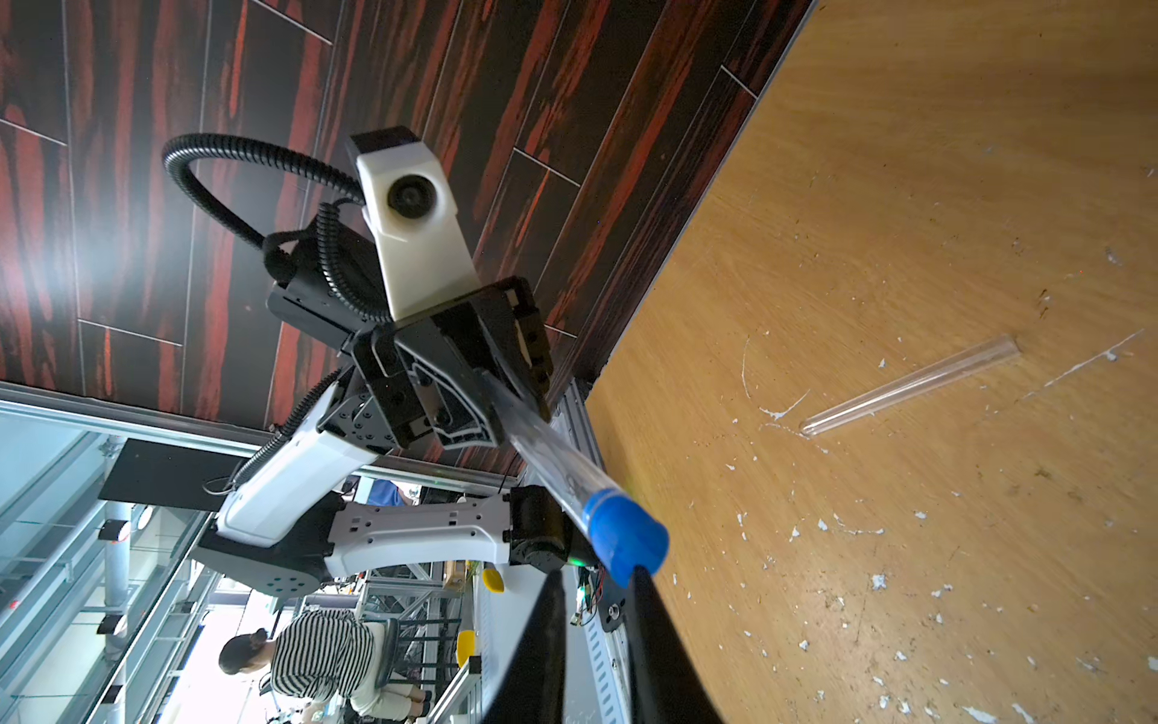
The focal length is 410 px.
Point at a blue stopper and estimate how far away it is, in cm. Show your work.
Pixel: (629, 536)
Opposite edges: (599, 492), (653, 574)
Size in the image = √((653 − 599)² + (574 − 492)²) = 98 px
Real size ≈ 2.7 cm
Depth = focal length × real size / size in the image = 410 × 2.7 / 98 = 11.3 cm
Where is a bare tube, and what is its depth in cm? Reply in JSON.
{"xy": [999, 350], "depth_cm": 26.3}
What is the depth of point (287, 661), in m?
2.113
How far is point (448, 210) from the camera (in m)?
0.195
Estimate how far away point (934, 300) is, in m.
0.303
